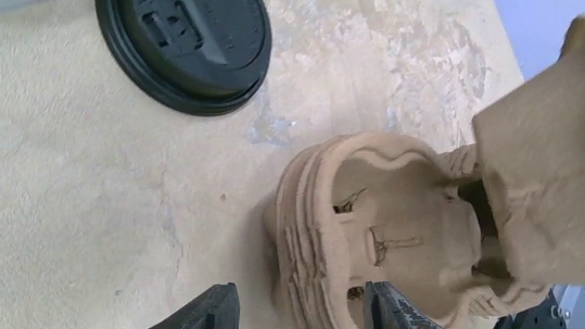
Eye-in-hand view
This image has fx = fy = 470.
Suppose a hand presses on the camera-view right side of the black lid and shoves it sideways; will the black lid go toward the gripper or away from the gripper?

away from the gripper

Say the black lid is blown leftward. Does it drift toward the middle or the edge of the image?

the edge

